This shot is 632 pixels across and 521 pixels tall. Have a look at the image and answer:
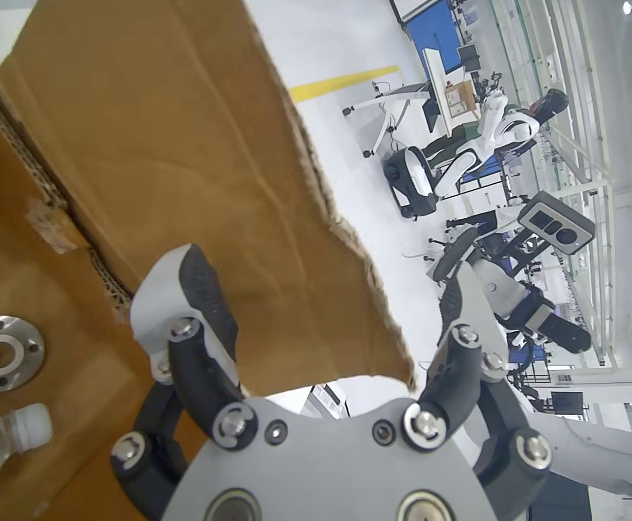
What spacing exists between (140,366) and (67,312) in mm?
80

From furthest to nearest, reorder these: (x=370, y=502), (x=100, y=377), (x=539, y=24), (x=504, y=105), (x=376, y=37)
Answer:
(x=539, y=24)
(x=376, y=37)
(x=504, y=105)
(x=100, y=377)
(x=370, y=502)

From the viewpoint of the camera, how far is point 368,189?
2.211m

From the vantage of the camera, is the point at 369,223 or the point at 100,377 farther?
the point at 369,223

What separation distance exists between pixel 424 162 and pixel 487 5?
510.6 centimetres

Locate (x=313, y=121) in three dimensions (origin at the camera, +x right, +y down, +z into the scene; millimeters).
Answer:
(-15, -968, 1748)

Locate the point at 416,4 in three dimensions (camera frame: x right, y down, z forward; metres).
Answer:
(1.833, -4.782, 4.247)

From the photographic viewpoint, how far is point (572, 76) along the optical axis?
4461 millimetres

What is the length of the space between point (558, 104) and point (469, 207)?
3.283 metres

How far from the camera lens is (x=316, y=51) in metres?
1.959

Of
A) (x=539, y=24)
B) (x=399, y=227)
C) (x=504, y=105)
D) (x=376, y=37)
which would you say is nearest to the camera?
(x=504, y=105)

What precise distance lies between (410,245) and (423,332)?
91.6 centimetres

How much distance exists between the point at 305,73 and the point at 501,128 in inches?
60.57

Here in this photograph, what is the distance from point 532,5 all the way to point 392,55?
350.1 cm

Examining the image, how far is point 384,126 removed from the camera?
2062 millimetres

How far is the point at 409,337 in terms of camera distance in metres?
2.326

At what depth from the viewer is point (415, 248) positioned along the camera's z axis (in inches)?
112.77

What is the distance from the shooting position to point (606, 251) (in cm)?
473.3

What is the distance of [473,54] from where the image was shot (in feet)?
10.432

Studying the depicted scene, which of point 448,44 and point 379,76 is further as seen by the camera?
point 448,44

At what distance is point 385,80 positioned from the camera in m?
3.119

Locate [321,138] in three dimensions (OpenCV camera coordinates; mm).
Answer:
(42, -861, 1782)
